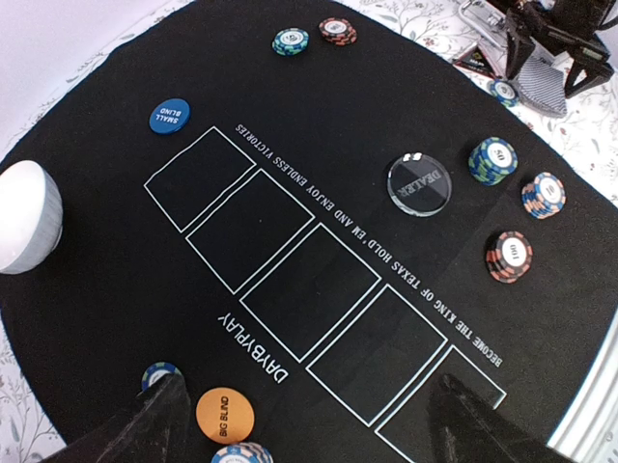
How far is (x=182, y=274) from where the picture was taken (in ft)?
0.89

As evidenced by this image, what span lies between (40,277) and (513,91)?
0.58 meters

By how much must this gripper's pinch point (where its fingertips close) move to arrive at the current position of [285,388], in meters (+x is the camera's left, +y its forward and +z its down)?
(0.017, 0.145, 0.075)

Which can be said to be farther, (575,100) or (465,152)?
(575,100)

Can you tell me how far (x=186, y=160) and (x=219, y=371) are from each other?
20.2 cm

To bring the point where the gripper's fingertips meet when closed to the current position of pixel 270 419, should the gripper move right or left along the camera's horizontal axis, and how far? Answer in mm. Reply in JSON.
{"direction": "left", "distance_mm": 28}

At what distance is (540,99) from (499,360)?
291 millimetres

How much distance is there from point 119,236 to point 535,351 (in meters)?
0.41

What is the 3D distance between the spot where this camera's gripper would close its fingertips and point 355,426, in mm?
172

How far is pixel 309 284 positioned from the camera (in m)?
0.27

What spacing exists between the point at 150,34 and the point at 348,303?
455mm

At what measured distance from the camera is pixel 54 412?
0.745ft

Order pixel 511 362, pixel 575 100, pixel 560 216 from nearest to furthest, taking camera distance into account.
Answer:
pixel 511 362 < pixel 560 216 < pixel 575 100

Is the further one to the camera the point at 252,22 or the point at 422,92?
the point at 252,22

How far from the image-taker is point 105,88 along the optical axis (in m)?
0.36

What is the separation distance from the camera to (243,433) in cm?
22.3

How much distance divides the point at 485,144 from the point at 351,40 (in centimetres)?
20.6

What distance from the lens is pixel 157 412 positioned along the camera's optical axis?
7.3 cm

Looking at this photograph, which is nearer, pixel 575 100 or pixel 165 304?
pixel 165 304

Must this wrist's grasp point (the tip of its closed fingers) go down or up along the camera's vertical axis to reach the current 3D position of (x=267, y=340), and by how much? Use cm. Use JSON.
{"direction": "down", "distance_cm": 3.9}

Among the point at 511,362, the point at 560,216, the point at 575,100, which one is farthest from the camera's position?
the point at 575,100

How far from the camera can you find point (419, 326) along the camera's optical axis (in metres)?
0.25

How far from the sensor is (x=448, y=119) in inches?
12.35

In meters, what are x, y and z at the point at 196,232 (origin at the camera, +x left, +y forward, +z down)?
(0.098, 0.284, 0.005)

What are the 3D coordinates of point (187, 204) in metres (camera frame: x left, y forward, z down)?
(0.110, 0.293, -0.021)

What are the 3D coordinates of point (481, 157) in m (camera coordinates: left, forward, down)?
(-0.162, 0.272, -0.065)

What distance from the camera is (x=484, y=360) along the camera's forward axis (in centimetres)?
23.4
